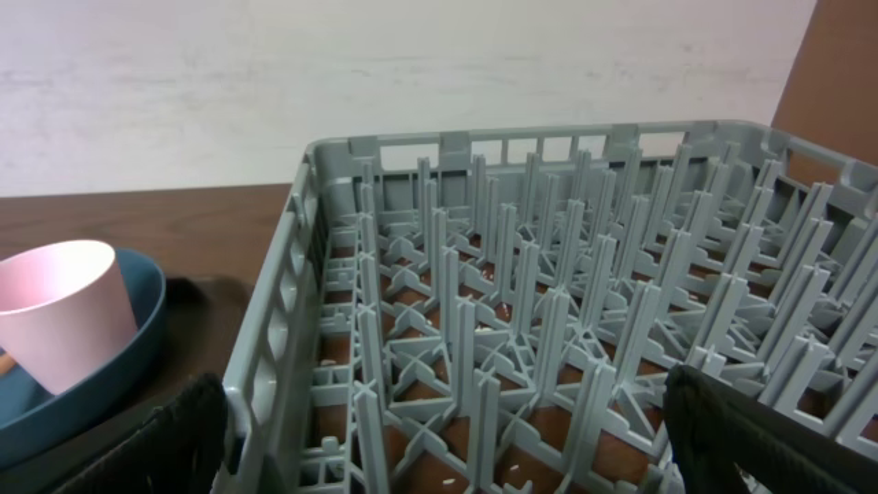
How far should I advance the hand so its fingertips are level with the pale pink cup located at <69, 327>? 0.140 meters
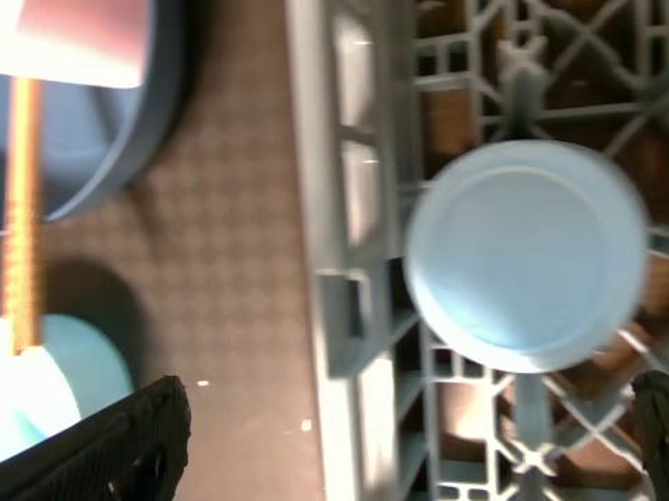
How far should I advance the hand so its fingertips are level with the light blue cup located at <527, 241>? 0.024 meters
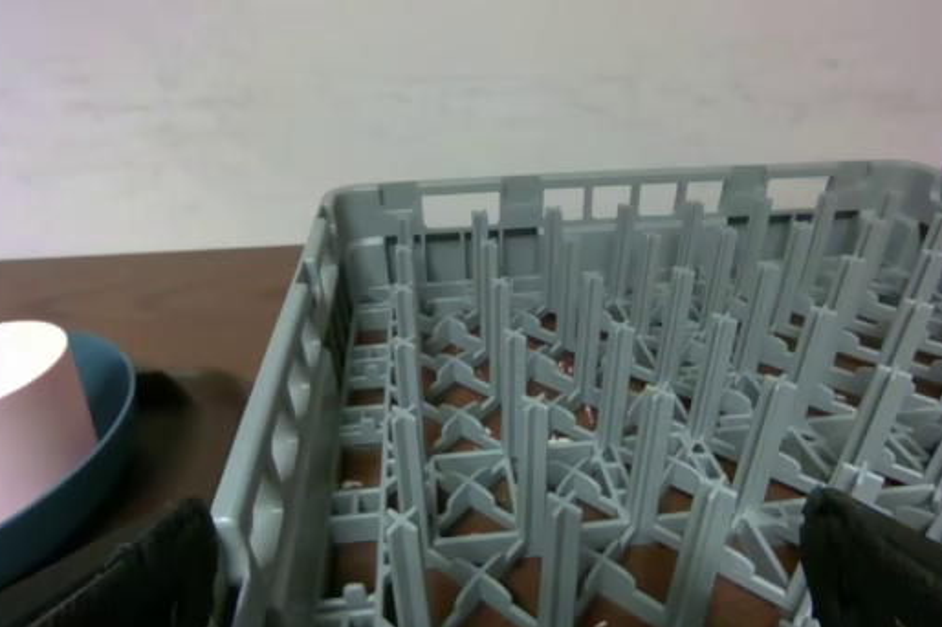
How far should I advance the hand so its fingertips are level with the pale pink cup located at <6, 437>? 0.140 meters
